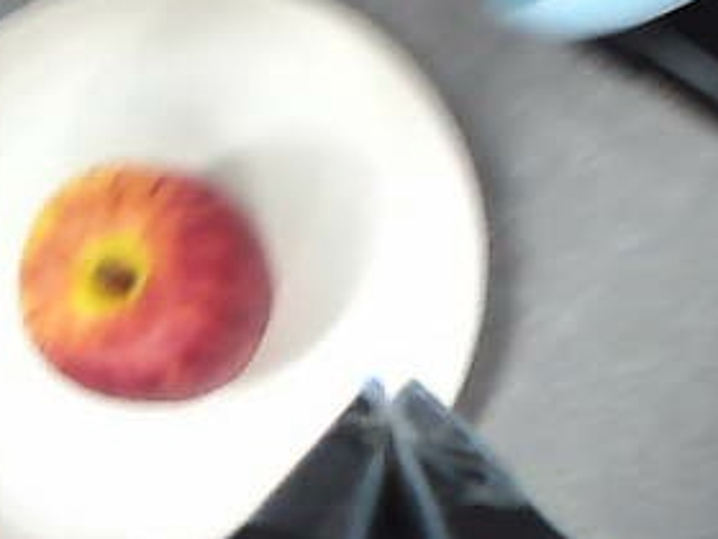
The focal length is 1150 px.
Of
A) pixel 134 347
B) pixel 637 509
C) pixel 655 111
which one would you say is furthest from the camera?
pixel 655 111

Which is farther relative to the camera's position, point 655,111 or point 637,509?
point 655,111

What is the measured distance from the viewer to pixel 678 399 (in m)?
0.359

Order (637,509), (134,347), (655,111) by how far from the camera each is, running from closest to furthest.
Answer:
(134,347) → (637,509) → (655,111)

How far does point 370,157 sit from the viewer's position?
374 millimetres

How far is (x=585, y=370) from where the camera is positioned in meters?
0.364

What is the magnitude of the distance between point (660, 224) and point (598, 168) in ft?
0.089

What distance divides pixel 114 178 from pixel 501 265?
128 mm

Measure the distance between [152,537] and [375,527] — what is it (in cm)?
26.6

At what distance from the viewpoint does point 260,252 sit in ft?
1.110

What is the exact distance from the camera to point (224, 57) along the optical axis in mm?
385

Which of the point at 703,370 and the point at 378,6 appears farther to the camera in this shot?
the point at 378,6

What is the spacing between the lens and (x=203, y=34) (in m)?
0.383

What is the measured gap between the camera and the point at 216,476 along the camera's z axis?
1.189 feet

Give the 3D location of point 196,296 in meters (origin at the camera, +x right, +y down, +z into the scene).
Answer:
(-0.043, 0.007, 0.310)

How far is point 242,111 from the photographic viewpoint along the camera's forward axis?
1.276 ft

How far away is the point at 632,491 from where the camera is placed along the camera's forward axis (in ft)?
1.161

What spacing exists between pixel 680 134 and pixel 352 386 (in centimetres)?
13.6

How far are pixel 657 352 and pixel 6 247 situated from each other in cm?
21.4

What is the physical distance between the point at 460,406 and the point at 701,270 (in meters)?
0.088

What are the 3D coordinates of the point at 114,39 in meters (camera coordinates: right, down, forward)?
(-0.082, -0.077, 0.385)

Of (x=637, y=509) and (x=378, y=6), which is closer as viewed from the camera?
(x=637, y=509)

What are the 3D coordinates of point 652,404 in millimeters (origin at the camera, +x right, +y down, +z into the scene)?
(91, 42, 359)
